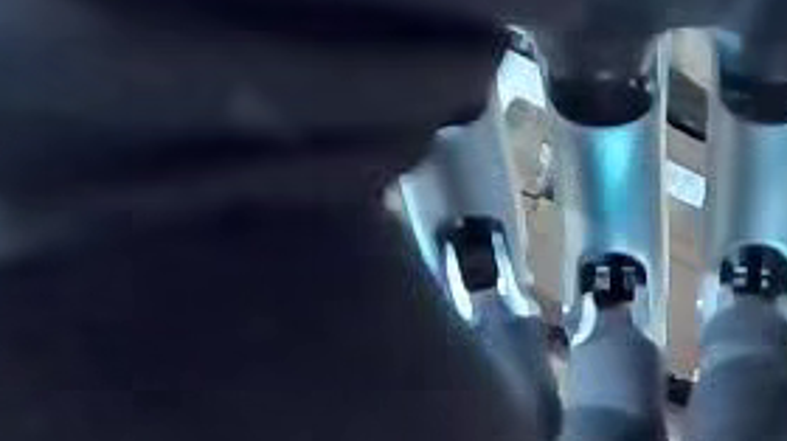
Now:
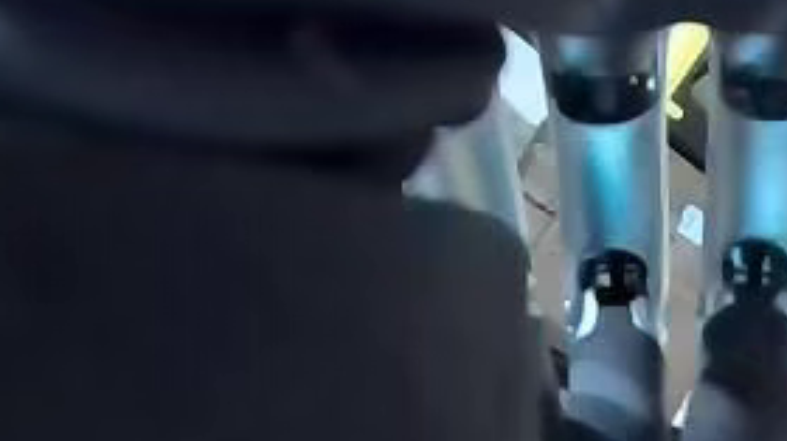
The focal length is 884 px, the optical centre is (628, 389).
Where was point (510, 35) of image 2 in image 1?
on the gripper
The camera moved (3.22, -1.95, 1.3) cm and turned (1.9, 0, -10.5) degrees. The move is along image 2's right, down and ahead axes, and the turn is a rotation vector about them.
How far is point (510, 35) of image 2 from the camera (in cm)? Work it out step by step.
Match in image 1: it moves with the camera, so can't triangulate
Depth by eye ≈ 7.6 cm
